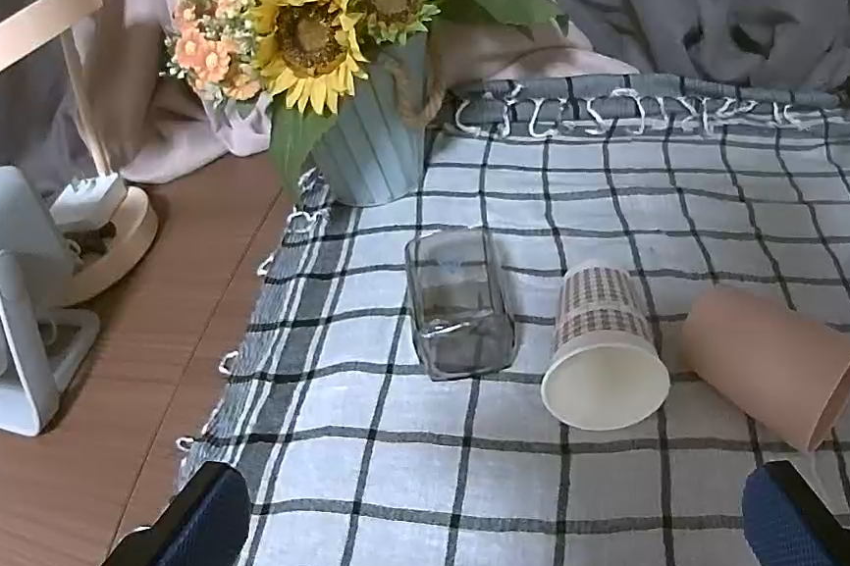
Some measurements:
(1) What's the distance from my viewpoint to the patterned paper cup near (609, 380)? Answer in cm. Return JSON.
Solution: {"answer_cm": 34.3}
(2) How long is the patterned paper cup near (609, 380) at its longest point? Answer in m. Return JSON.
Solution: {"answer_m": 0.102}
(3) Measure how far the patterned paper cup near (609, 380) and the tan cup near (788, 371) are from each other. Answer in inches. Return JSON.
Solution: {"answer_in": 4.1}
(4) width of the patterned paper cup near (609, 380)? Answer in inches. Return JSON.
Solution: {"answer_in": 2.5}
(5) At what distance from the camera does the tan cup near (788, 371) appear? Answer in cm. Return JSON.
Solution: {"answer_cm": 30.7}
